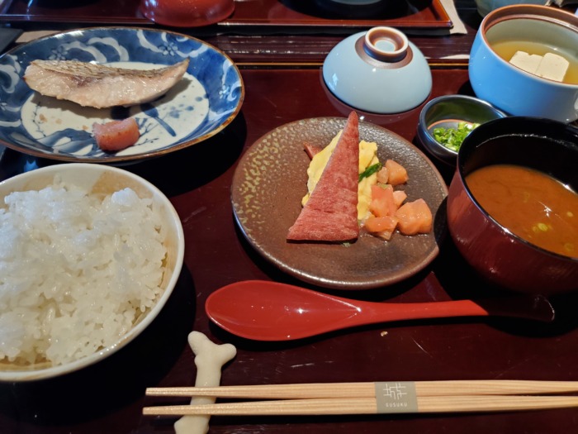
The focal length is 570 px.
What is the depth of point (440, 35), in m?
0.577
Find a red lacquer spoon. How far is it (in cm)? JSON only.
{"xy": [338, 312], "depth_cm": 34.7}
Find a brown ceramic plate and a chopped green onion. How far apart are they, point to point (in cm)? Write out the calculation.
Brown ceramic plate: at (287, 187), depth ≈ 40.9 cm
Chopped green onion: at (453, 135), depth ≈ 44.9 cm
Offset in the image plane ≈ 13.7 cm
Depth offset = 44.9 - 40.9 = 4.0 cm
Distance = √(offset in the image plane² + depth offset²) = √(13.7² + 4.0²) = 14.3 cm
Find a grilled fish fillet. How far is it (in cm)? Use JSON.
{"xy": [101, 82], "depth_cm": 46.9}
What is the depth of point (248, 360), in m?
0.336
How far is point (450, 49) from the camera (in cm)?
56.2
